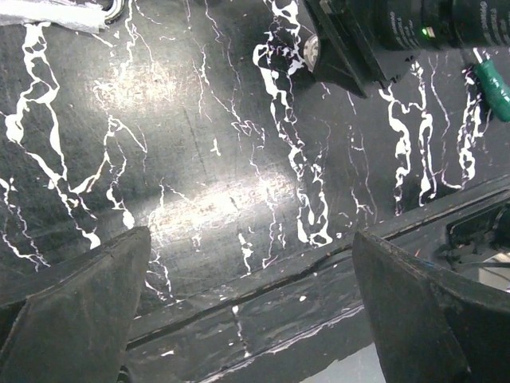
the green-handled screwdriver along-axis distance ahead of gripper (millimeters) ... 284
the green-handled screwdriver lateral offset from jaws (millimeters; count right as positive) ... 306
